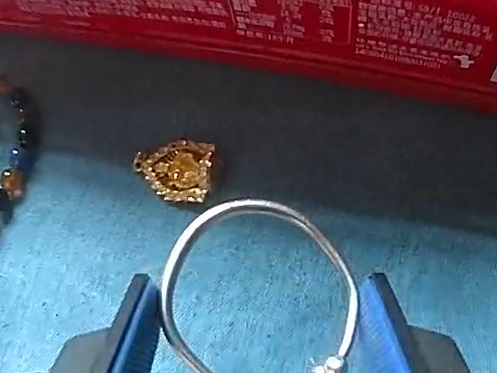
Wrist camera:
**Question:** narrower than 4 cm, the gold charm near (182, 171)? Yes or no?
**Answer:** yes

